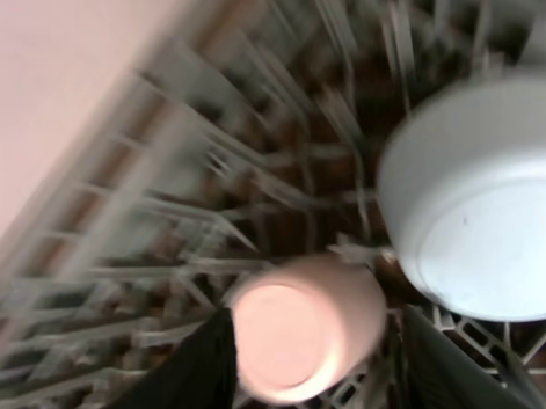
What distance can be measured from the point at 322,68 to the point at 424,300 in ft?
0.596

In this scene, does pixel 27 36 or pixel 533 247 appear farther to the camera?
pixel 27 36

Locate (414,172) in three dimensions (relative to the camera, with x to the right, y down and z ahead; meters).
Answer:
(0.062, -0.014, 0.159)

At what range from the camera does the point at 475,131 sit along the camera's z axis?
143 mm

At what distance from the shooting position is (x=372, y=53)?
26.3 centimetres

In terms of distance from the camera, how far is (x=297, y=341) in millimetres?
159

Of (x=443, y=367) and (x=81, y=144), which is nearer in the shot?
(x=443, y=367)

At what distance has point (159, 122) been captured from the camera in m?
0.265

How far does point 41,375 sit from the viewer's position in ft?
1.141

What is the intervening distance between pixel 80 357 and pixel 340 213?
0.250m

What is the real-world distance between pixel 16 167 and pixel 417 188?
14.29 inches

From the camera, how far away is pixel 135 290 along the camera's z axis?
319 millimetres

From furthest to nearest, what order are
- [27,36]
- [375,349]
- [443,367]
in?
[27,36], [375,349], [443,367]

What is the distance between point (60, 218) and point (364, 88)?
22.2cm

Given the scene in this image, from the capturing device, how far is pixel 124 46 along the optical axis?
1.168 feet

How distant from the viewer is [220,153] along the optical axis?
301 mm

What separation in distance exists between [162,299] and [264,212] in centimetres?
11.3

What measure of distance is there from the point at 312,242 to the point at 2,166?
0.289m

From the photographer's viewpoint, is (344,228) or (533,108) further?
(344,228)

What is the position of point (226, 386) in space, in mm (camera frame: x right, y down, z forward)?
(-11, 42, 89)

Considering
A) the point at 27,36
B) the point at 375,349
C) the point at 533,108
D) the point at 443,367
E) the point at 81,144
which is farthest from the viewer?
the point at 27,36

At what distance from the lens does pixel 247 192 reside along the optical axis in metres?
0.292

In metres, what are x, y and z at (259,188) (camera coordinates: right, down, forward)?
(-0.010, -0.012, 0.286)
